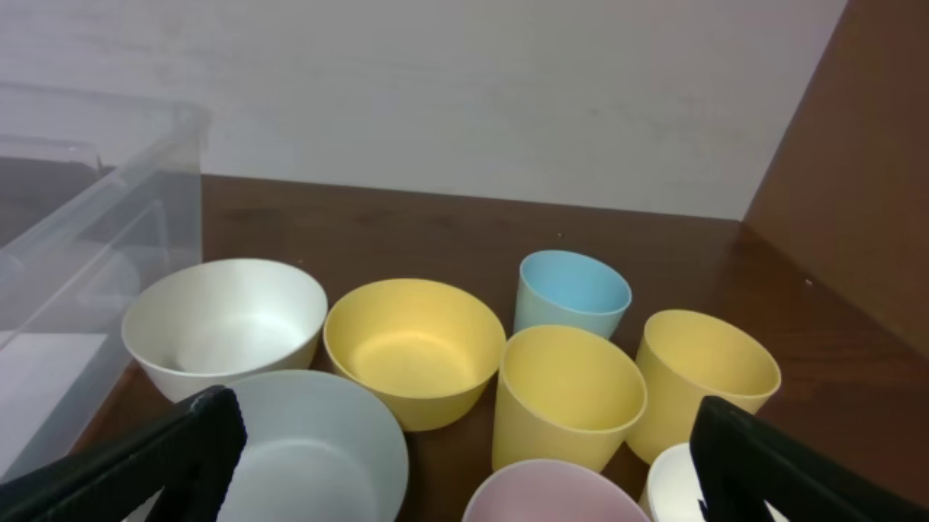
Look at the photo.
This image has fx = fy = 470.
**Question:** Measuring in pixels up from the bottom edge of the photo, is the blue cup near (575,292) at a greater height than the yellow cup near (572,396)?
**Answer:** yes

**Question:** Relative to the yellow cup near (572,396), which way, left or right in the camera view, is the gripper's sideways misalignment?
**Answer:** left

